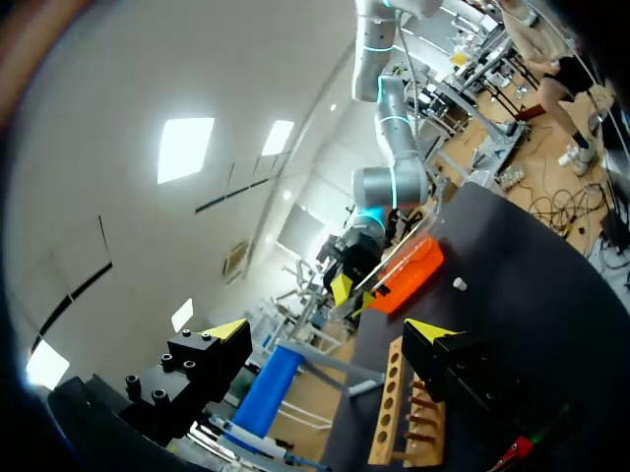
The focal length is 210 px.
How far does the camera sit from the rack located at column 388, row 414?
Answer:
About 0.23 m.
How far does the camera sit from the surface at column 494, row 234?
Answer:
About 0.35 m.
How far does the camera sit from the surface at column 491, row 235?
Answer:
About 0.36 m.
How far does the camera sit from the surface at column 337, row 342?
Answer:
About 3.11 m.
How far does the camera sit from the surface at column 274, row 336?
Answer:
About 4.42 m.
